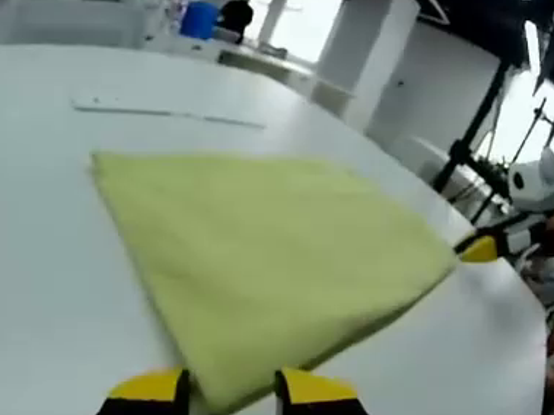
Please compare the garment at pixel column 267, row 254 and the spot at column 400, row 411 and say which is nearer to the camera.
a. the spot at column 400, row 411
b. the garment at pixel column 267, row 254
a. the spot at column 400, row 411
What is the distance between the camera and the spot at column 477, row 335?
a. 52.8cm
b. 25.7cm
b. 25.7cm
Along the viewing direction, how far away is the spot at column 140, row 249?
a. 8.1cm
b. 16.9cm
b. 16.9cm
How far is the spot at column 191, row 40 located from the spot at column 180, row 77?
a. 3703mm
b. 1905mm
b. 1905mm
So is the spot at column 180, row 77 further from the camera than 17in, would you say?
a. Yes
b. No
a. Yes
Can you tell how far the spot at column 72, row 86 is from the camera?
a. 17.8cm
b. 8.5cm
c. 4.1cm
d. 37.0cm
d. 37.0cm
